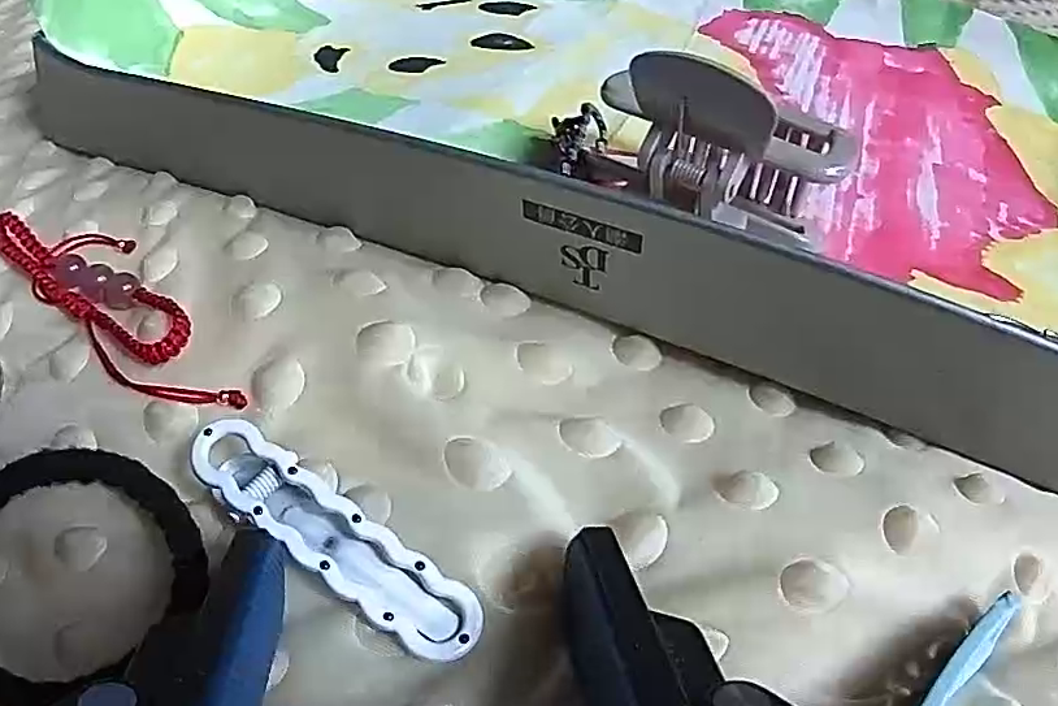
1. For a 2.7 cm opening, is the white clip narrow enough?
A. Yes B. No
A
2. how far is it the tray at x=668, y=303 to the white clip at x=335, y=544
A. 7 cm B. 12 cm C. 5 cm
A
